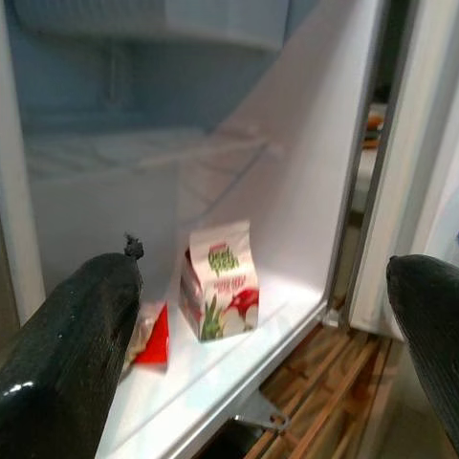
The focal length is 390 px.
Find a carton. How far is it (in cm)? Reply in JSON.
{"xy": [221, 279], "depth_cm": 38.6}
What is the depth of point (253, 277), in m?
0.400
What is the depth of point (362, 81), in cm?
41.4
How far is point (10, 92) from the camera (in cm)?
12.5
